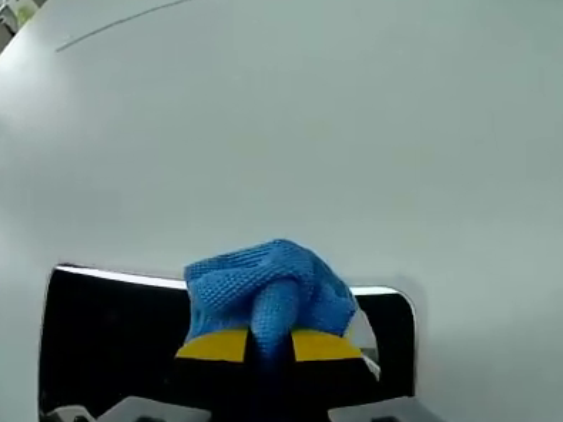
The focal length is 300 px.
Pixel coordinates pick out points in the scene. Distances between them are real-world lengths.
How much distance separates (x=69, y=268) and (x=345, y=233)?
182 millimetres

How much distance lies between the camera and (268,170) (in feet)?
0.575

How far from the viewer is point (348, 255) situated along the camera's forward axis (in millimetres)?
149

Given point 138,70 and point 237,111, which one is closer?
point 237,111

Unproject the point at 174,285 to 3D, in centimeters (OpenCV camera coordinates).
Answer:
(-5.7, 4.1, 15.2)

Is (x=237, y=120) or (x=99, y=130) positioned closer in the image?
(x=237, y=120)

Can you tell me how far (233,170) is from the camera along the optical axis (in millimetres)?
179

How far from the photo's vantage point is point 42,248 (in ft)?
0.602

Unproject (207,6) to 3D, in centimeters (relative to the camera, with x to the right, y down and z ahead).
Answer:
(-7.8, -22.9, 27.1)

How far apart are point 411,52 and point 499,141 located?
98 mm

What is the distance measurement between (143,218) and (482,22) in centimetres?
35.2

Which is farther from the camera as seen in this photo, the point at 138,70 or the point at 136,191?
the point at 138,70

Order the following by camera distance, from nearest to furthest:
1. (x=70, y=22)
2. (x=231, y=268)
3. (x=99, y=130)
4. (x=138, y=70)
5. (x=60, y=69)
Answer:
1. (x=231, y=268)
2. (x=99, y=130)
3. (x=138, y=70)
4. (x=60, y=69)
5. (x=70, y=22)

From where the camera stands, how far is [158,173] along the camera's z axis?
0.189 m

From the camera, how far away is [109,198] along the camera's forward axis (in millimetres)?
189

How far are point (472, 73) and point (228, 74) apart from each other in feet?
0.641

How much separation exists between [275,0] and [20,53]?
1.944 feet

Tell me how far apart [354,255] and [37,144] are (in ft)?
1.055

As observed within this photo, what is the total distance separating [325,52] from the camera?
208mm

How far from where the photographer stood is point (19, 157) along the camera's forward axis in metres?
0.236

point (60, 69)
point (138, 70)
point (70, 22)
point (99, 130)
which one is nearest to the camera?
point (99, 130)

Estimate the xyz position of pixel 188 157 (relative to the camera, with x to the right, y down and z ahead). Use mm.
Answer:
(-61, -35, 190)

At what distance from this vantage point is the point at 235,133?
0.624 feet
